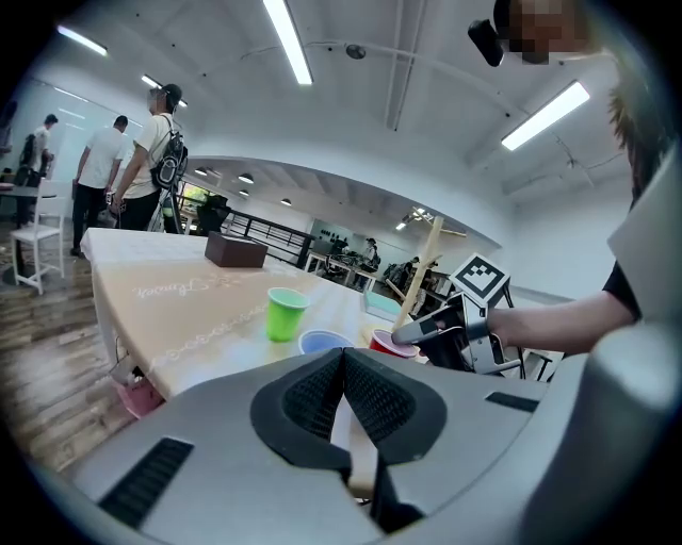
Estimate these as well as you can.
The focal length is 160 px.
Work out whether pixel (423,180) or pixel (221,364) is the more distant one.
=> pixel (423,180)
How far into the scene is pixel (434,162), counting from the camera? Give it in m.
=> ~2.58 m
Depth comparison between pixel (431,349) and pixel (282,268): which is farther?
=> pixel (282,268)
How far into the scene is pixel (256,200), counting from the camera? Give it in m.
=> ~5.24 m
